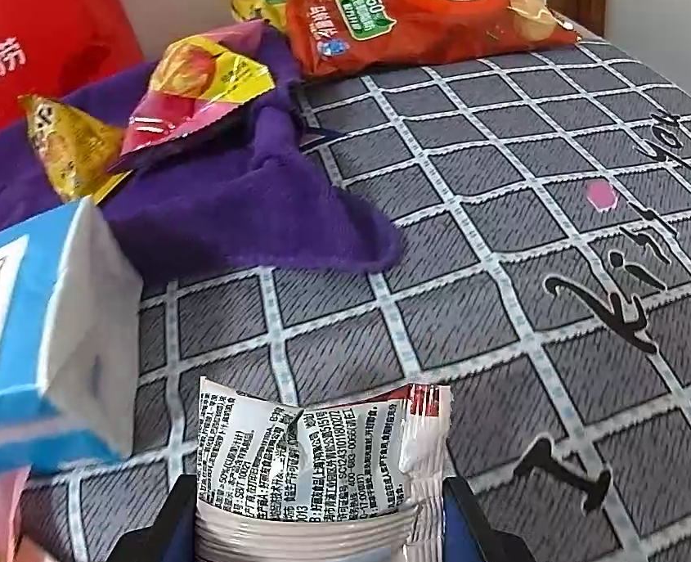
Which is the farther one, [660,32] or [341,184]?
[660,32]

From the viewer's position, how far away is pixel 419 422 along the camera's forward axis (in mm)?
105

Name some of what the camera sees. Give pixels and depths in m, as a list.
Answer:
- bedcover (598, 310): 0.168 m
- orange chip bag (427, 6): 0.300 m

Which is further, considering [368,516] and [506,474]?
[506,474]

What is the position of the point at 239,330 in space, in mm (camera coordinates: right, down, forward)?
(-41, 19, 191)

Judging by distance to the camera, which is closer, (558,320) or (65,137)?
(558,320)

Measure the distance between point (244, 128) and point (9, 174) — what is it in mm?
221

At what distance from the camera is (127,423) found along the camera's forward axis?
165 mm

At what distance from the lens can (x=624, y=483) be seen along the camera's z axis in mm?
124

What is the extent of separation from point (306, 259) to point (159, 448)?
0.093 meters

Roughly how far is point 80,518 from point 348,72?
0.285m

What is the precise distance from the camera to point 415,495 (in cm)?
10.0

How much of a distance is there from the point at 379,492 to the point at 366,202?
148 millimetres

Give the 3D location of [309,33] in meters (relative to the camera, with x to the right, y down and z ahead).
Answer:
(-0.021, -0.161, 0.299)

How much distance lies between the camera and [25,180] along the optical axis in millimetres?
321

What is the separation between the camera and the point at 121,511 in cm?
14.5

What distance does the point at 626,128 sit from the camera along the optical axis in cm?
24.7

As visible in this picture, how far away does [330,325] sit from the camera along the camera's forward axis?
18.4 cm
